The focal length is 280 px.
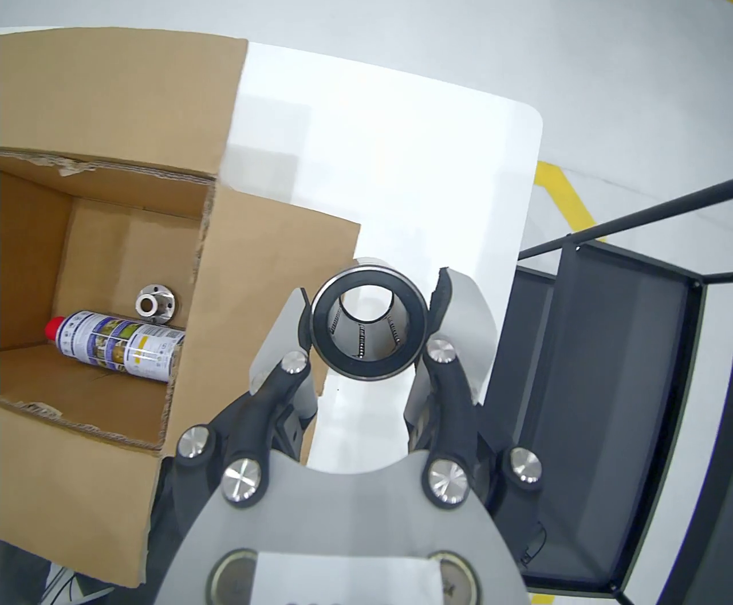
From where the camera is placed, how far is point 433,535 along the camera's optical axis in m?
0.050

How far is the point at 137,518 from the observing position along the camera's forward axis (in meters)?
0.203

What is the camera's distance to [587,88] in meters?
1.061

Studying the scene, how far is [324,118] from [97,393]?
438 mm

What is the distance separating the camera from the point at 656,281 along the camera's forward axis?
0.598m

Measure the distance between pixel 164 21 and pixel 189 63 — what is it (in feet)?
4.623

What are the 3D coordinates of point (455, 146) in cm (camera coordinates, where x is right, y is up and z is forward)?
(13.4, 20.6, 38.5)

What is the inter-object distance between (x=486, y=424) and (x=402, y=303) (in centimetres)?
5.8

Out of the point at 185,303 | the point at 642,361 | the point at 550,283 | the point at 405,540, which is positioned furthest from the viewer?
the point at 550,283

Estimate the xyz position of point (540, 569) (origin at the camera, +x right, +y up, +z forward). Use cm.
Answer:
(41.3, -64.5, 55.7)

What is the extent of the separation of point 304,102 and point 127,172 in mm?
263

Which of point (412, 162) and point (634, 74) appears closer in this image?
point (412, 162)

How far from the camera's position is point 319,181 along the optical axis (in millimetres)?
381

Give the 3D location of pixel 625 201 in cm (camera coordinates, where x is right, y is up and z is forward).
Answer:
(106.8, 35.7, 103.0)

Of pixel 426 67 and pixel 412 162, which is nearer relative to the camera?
pixel 412 162

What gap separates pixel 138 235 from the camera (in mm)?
364

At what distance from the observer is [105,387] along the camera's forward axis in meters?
0.287

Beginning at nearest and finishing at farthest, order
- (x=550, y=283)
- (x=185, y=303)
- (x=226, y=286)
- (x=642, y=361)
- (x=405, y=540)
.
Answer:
(x=405, y=540), (x=226, y=286), (x=185, y=303), (x=642, y=361), (x=550, y=283)

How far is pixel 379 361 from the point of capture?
0.384 ft

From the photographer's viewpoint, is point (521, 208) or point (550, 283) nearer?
point (521, 208)

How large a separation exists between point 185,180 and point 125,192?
0.149 m

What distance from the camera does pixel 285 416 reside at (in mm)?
81

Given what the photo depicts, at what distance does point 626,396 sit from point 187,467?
859 millimetres
